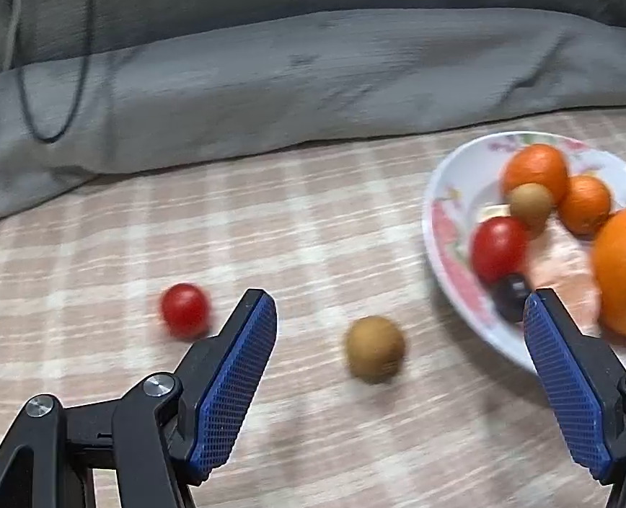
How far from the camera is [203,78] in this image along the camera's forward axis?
0.246 m

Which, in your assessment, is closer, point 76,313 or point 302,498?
point 302,498

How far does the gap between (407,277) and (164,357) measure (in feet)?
0.433

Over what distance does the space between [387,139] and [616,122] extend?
9.12 inches

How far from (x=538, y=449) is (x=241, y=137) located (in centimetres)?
24.4

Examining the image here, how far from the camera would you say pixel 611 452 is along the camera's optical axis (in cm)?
5.8

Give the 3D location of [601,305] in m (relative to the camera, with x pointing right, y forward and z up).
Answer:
(0.137, 0.182, -0.030)

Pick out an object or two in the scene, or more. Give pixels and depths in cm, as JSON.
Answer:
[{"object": "folded grey blanket", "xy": [265, 83], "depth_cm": 25.6}, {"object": "brown longan", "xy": [375, 348], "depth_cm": 18.4}, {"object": "flowered white plate", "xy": [442, 238], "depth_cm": 21.1}, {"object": "small red tomato", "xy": [184, 310], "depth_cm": 19.9}]

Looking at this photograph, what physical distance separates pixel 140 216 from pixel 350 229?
0.127 metres

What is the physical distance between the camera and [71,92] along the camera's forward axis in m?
0.233

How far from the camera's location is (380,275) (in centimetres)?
23.6

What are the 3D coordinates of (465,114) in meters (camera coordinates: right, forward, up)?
(0.113, 0.305, 0.104)

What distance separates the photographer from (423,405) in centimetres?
19.1

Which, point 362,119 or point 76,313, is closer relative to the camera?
point 76,313

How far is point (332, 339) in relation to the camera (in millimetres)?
213

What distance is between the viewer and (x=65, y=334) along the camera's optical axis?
20.6 centimetres

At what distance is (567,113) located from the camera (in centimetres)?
33.3

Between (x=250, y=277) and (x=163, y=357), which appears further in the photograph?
(x=250, y=277)
